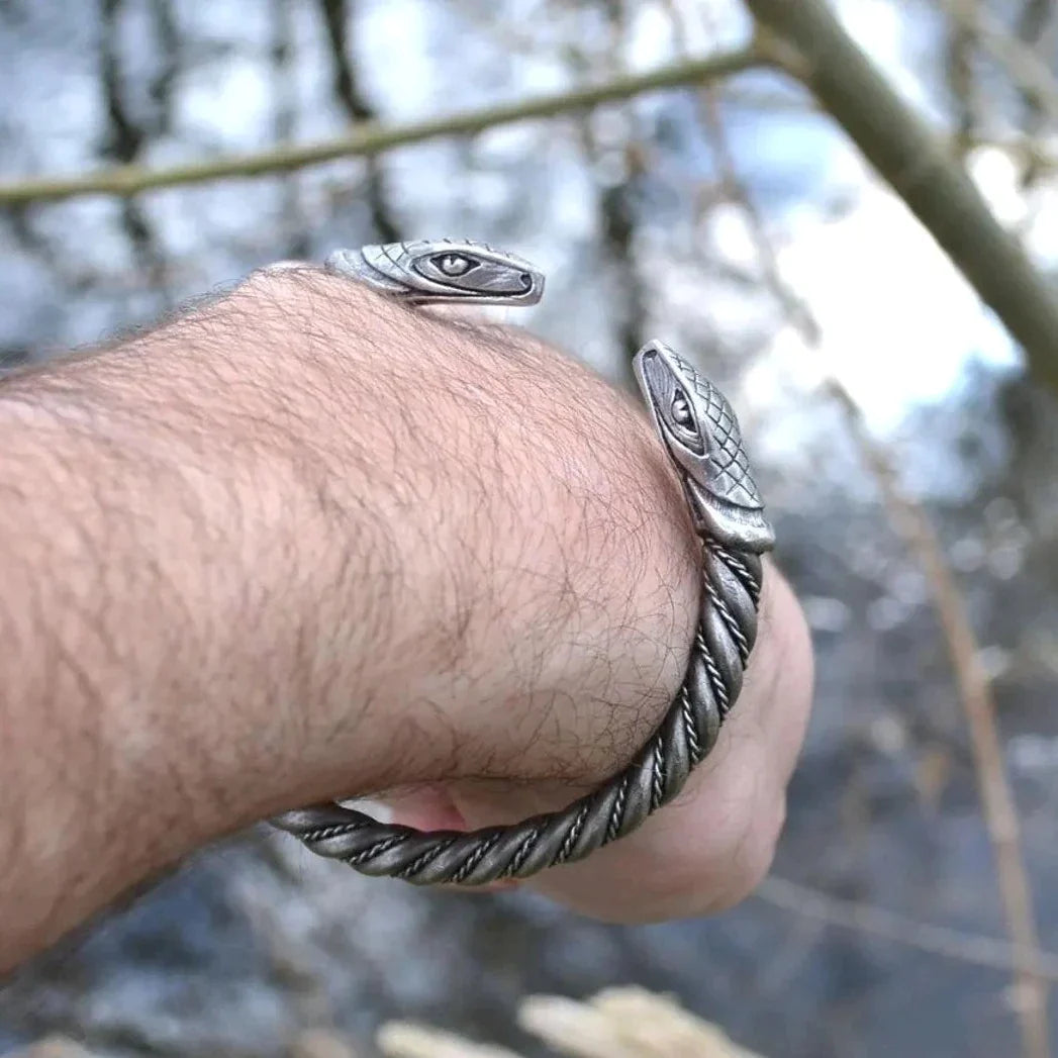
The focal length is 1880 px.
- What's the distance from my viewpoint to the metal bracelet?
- 0.206 m
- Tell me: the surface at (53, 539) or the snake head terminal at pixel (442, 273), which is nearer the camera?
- the surface at (53, 539)
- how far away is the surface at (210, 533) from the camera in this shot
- 0.169 m
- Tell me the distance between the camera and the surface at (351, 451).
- 0.186 m
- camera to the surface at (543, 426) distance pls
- 0.212 m
